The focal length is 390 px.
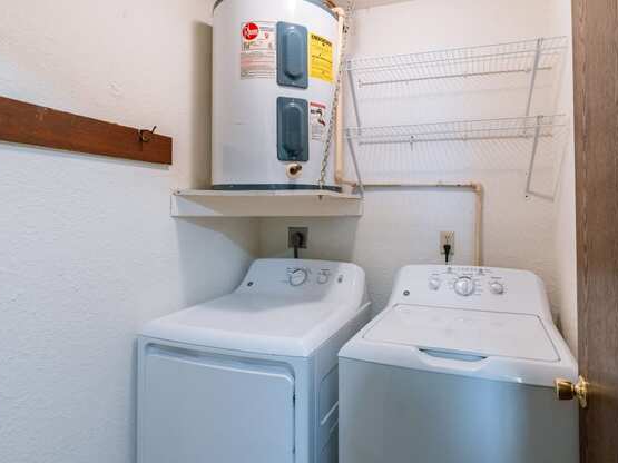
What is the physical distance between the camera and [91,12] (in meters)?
1.19

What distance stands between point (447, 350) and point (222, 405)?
2.28 ft

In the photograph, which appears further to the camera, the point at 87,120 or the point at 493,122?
the point at 493,122

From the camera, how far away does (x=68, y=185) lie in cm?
113

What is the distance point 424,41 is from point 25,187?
5.77ft

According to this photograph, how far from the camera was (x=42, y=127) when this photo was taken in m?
1.05

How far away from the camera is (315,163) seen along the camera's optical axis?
151 centimetres

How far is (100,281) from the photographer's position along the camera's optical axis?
1.23 meters

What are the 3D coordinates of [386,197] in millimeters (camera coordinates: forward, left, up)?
(1985, -395, 172)

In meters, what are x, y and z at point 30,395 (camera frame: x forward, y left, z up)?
(1.05, 0.74, -0.44)

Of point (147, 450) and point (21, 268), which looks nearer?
point (21, 268)

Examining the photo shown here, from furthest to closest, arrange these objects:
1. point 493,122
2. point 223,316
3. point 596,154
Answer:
point 493,122, point 223,316, point 596,154

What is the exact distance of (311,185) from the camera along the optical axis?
1.49 m

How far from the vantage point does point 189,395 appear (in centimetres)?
126

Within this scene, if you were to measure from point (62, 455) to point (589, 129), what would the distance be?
60.3 inches

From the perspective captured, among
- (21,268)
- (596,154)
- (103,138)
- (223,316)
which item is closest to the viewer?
(596,154)

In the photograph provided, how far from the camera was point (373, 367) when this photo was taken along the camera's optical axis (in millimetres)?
1082

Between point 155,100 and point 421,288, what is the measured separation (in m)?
1.27

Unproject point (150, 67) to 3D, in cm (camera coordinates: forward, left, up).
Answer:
(142, 57, 60)

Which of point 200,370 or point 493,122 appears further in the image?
point 493,122

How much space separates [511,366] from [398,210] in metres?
1.08

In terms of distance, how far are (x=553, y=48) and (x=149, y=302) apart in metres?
1.80

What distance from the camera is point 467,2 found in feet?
5.97
